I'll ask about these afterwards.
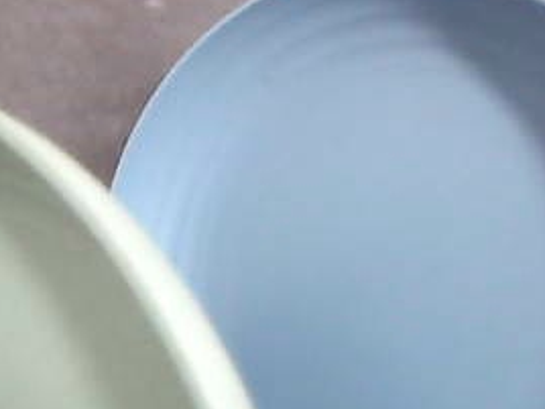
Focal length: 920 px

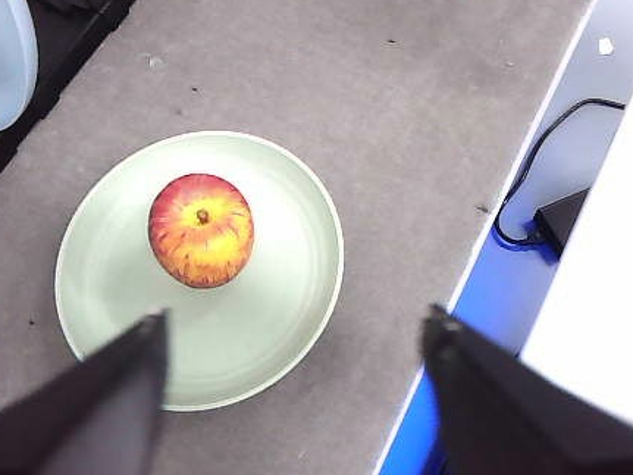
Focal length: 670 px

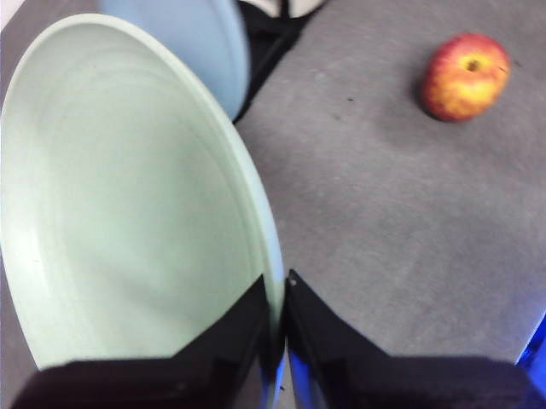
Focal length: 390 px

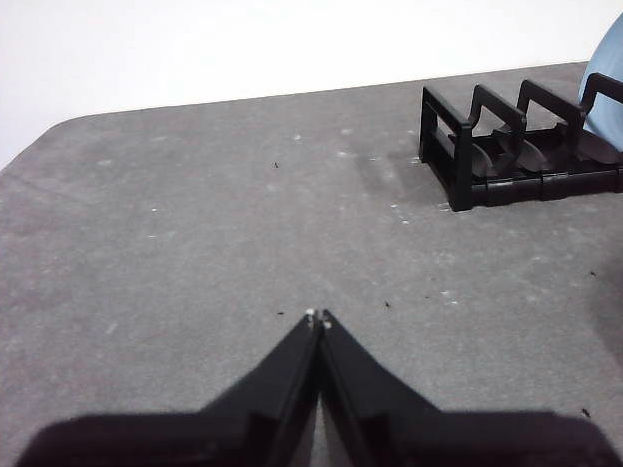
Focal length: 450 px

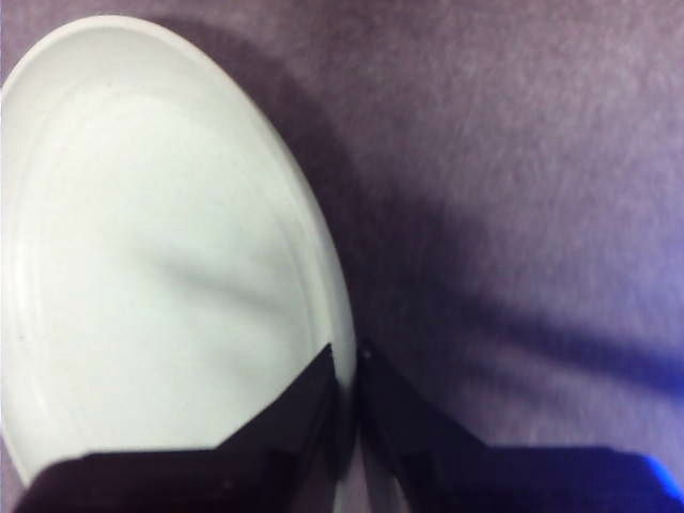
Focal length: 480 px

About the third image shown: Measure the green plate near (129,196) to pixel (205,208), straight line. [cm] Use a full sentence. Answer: Measured point to point, the green plate near (129,196) and pixel (205,208) are 5.0 centimetres apart.
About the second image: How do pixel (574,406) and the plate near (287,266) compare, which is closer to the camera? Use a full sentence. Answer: Between pixel (574,406) and the plate near (287,266), the lens is nearest to pixel (574,406).
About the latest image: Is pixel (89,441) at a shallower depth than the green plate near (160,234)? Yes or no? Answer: no
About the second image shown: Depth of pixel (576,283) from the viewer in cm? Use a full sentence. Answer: Looking through the camera, pixel (576,283) is about 45.0 centimetres away.
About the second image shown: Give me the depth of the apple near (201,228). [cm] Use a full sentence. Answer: The distance between the camera and the apple near (201,228) comes out to 40.7 centimetres.
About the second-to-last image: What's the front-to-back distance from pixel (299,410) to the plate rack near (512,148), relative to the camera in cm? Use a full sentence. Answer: The difference in camera distance, the plate rack near (512,148) minus pixel (299,410), is 29.7 centimetres.
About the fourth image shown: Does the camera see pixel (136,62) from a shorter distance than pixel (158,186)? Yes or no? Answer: no
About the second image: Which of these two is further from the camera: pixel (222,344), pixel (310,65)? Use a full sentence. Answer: Comparing pixel (310,65) and pixel (222,344), the more distant object is pixel (310,65).
